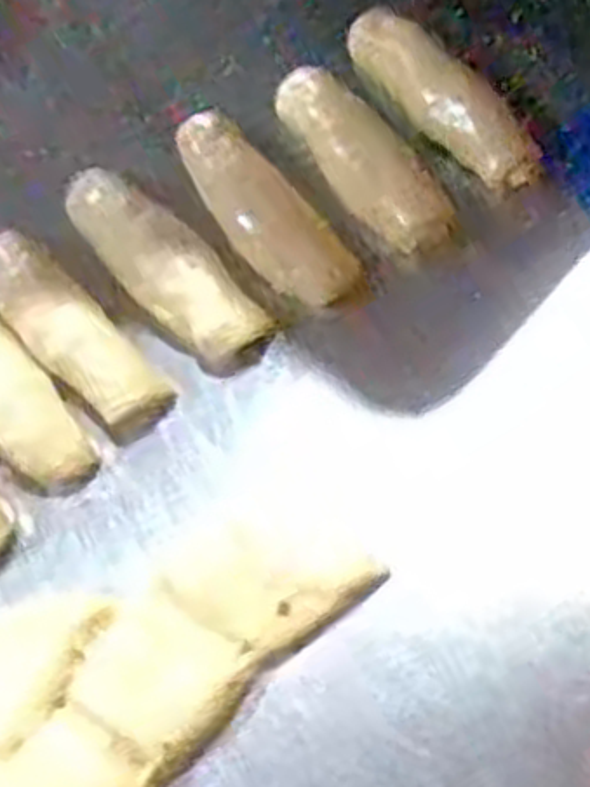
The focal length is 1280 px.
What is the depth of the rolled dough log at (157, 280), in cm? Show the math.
Edge pixels: (75, 174), (248, 347)
True size ≈ 10.0 cm
Size in the image = √((248 - 75)² + (347 - 174)²) = 245 px
Depth = focal length × true size / size in the image = 1280 × 10.0 / 245 = 52.2 cm
